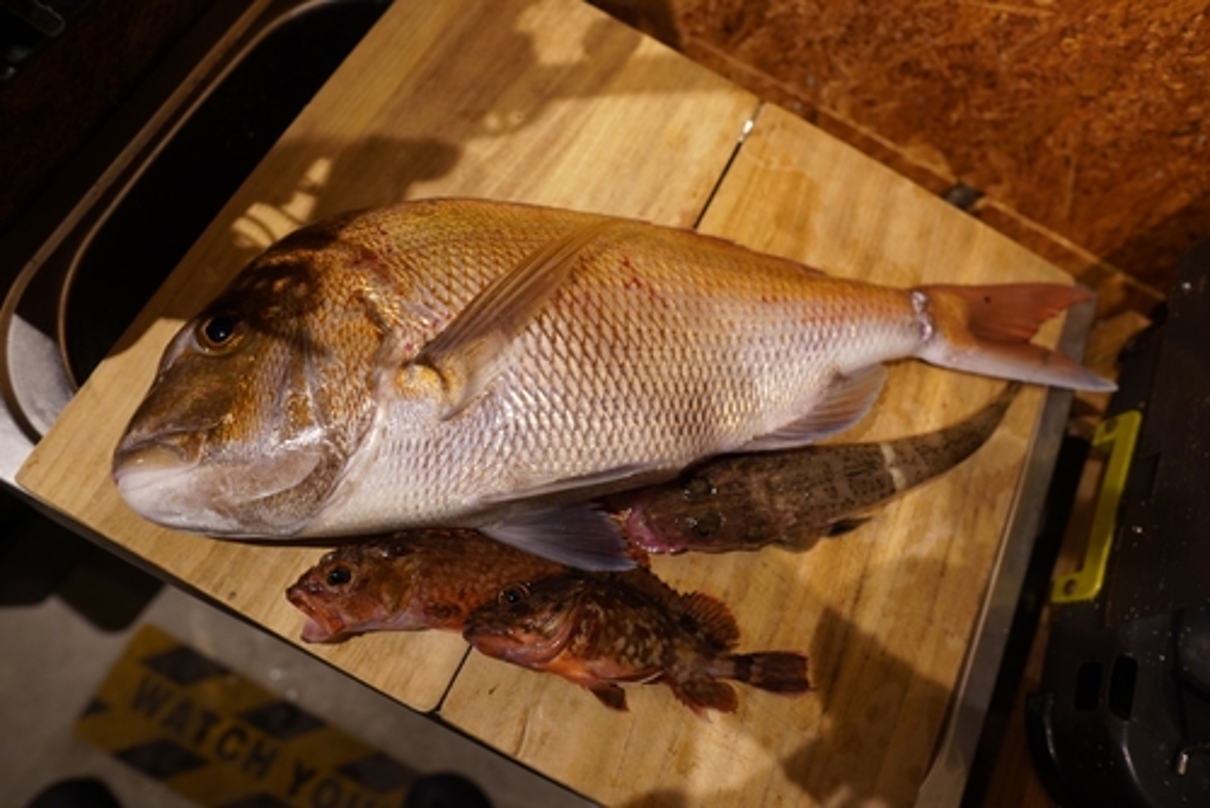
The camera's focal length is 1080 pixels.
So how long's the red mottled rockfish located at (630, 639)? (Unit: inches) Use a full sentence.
The physical length of the red mottled rockfish located at (630, 639) comes to roughly 7.7 in.
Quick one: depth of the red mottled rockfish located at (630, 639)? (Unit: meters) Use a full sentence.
The camera sees the red mottled rockfish located at (630, 639) at a depth of 0.622 m.
